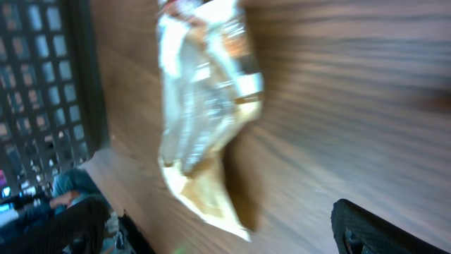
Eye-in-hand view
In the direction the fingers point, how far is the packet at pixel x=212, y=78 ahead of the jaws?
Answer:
8.6 cm
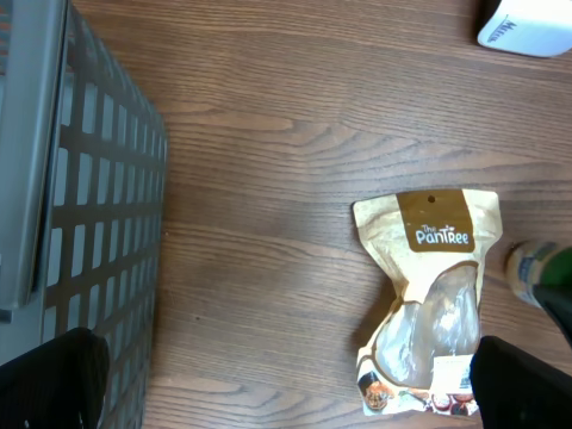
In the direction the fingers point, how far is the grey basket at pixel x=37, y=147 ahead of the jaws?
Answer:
5.4 cm
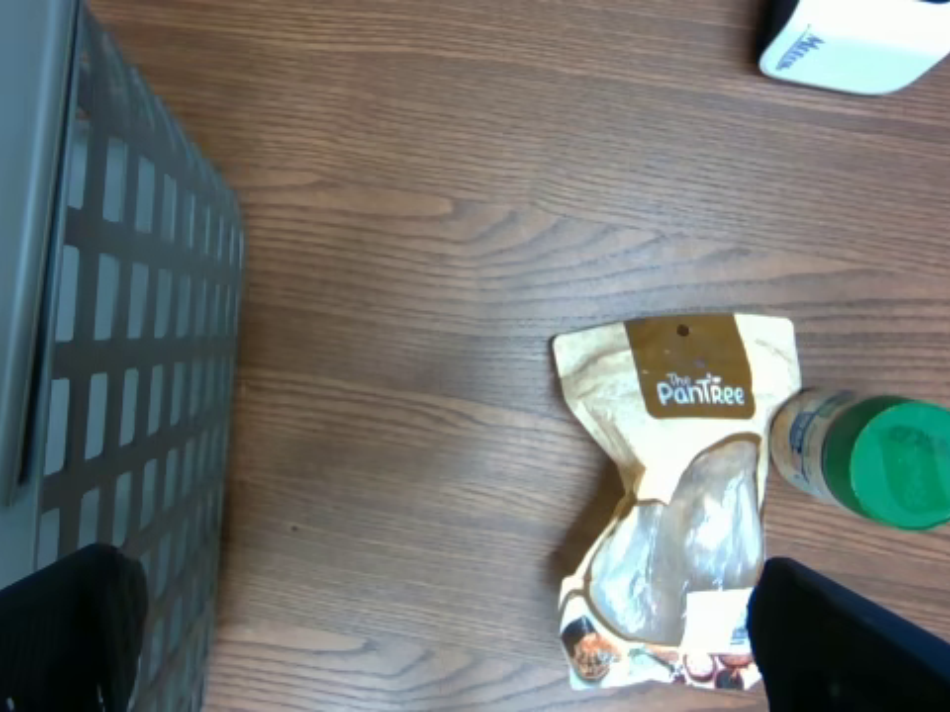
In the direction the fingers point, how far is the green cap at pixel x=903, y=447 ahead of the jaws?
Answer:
19.7 cm
